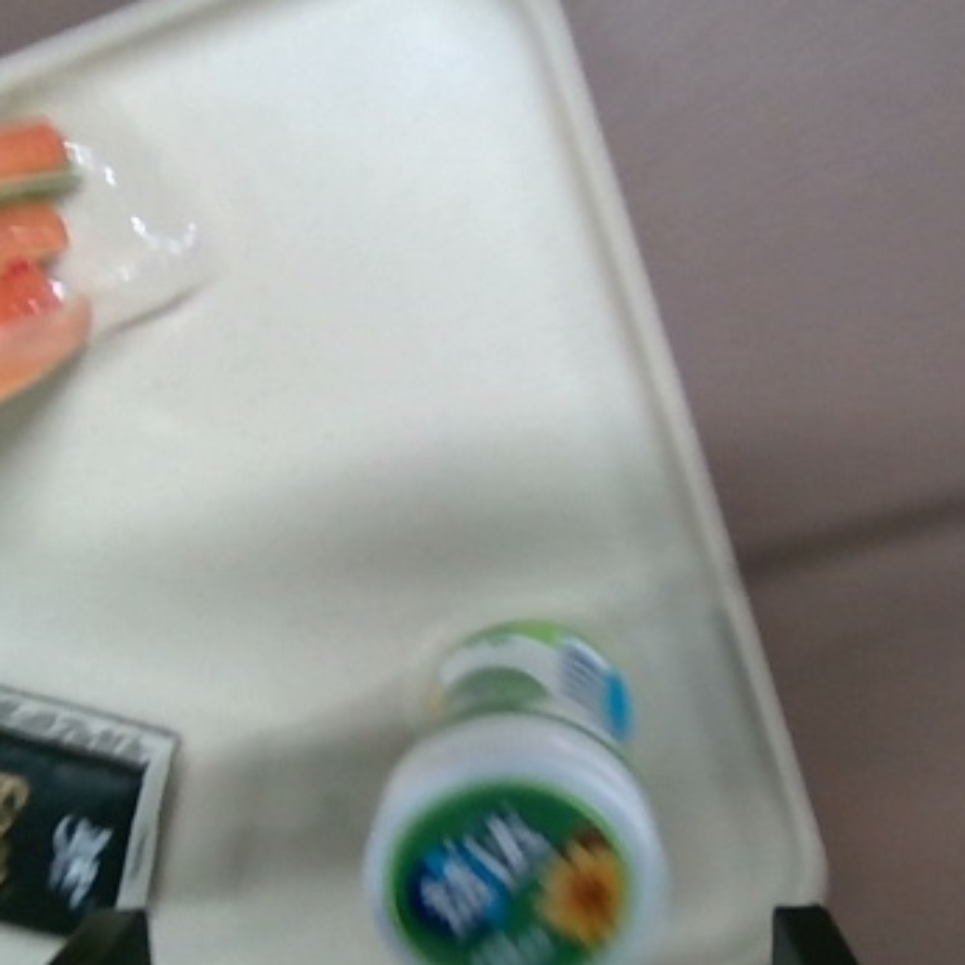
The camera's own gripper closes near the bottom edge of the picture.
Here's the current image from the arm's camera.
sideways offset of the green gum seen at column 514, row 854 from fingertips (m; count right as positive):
+0.005
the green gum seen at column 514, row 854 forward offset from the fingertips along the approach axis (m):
0.038
